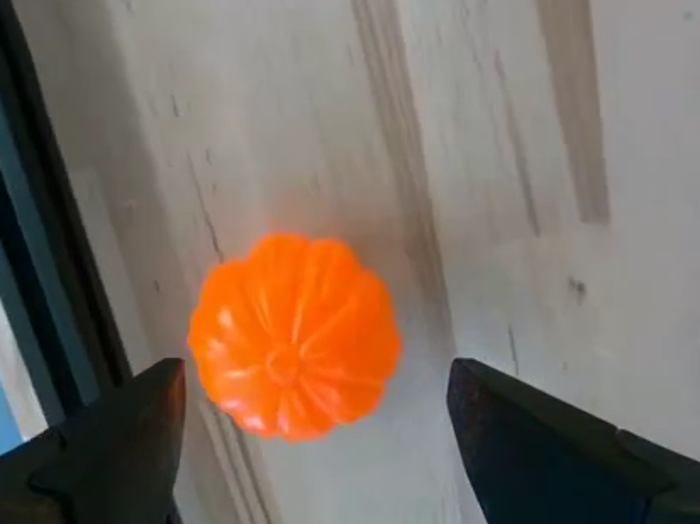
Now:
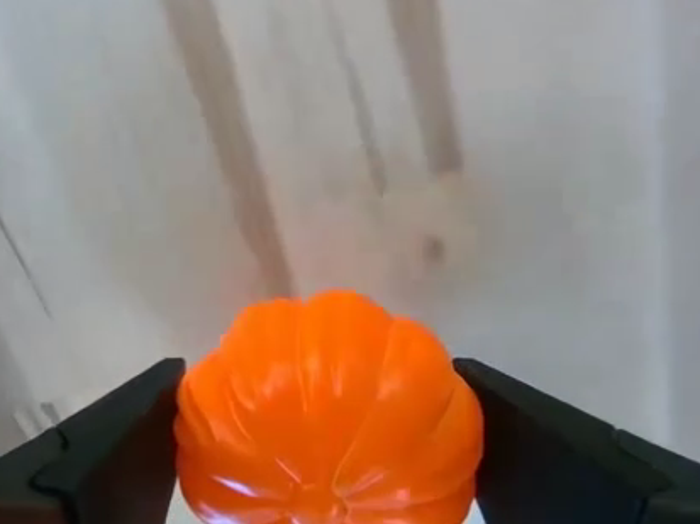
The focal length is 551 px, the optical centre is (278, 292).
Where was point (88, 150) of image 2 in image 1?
[295, 188]
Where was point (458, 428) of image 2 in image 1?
moved
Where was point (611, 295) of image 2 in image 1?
out of view
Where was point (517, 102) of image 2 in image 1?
[662, 167]
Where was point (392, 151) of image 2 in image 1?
[547, 203]
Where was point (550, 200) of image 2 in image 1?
[686, 252]
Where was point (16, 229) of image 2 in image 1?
[226, 248]
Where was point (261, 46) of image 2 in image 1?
[445, 114]
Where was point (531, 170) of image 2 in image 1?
[671, 225]
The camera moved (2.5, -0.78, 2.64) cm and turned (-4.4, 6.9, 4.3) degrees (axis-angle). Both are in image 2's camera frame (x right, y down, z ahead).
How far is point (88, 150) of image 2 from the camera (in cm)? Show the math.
Match in image 1: (295, 188)
Lens distortion: small
With the camera's turn undone = (295, 188) rotated by (4.4, -6.9, -4.3) degrees = (219, 144)
Parallax in x = 219 - 88 = 131 px
Pixels from centre = 219 - 278 = -59 px
Depth = (focal length × move right - pixels from centre × move ahead) / parallax = (551 × 2.5 - (-59) × 2.64) / 131 = (1377.5 - (-155.76)) / 131 = 1533.26 / 131 = 11.7 cm
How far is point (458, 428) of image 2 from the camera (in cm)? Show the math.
Match in image 1: it moved, so can't triangulate
Depth by eye ≈ 8.4 cm
